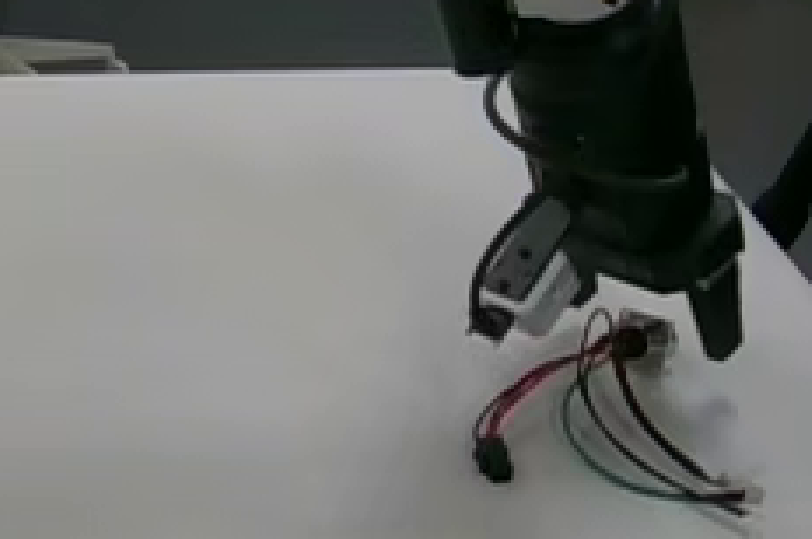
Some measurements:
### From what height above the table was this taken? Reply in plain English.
It's 38.6 centimetres up.

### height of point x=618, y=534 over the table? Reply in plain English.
It's 0.0 centimetres up.

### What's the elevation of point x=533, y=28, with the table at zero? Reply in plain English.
Its height is 20.8 centimetres.

